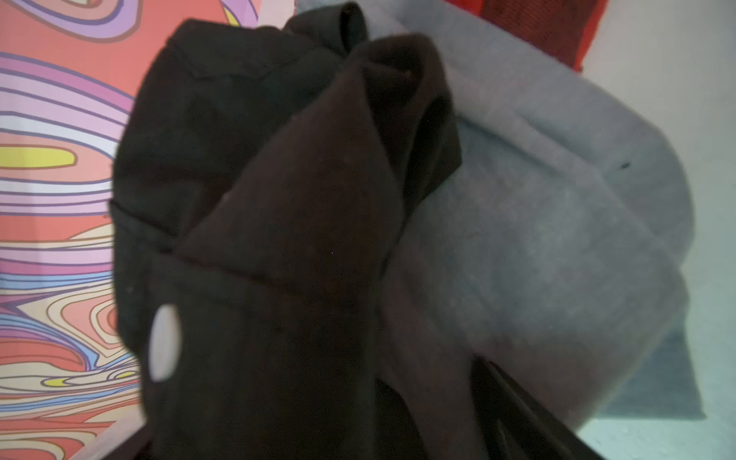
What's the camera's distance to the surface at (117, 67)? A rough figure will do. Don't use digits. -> thirty centimetres
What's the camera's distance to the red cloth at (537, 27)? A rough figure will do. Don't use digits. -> ten centimetres
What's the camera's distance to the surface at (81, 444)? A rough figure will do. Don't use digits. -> sixty-two centimetres
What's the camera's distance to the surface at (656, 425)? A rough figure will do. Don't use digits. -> nine centimetres
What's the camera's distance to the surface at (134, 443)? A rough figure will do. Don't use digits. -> six centimetres
